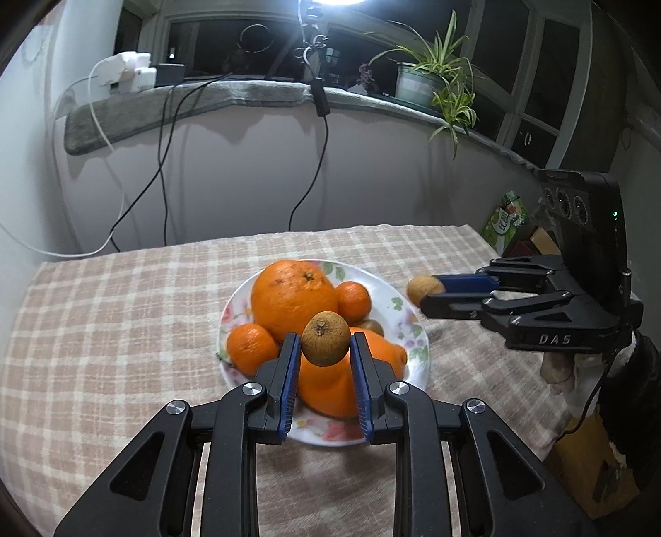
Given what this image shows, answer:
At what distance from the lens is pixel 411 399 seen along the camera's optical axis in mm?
71

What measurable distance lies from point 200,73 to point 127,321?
1099 mm

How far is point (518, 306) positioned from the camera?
12.3 cm

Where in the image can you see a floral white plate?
[397, 304]

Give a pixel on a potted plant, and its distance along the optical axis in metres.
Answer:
(434, 78), 0.419 metres

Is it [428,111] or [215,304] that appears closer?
[215,304]

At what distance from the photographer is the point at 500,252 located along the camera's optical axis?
0.76m

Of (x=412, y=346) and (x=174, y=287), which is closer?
(x=412, y=346)

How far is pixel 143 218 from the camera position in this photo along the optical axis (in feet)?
1.23

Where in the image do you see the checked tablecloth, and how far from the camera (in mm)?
(124, 331), 182 mm

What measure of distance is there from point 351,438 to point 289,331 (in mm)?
88

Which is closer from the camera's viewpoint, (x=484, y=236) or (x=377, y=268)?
(x=377, y=268)

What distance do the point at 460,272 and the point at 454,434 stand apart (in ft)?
1.14

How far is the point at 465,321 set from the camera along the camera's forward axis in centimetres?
28.4

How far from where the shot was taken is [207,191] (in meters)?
0.40

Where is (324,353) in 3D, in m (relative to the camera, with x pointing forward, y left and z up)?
(0.114, 0.003, -0.040)

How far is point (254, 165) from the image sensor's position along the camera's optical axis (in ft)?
1.34

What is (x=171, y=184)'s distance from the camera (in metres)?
0.36

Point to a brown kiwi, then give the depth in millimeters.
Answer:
(325, 338), 115 millimeters

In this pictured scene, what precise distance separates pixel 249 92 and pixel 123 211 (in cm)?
30.6

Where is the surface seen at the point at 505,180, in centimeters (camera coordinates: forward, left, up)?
(67.8, -59.3, 30.0)

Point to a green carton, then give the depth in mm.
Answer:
[507,219], 716 mm
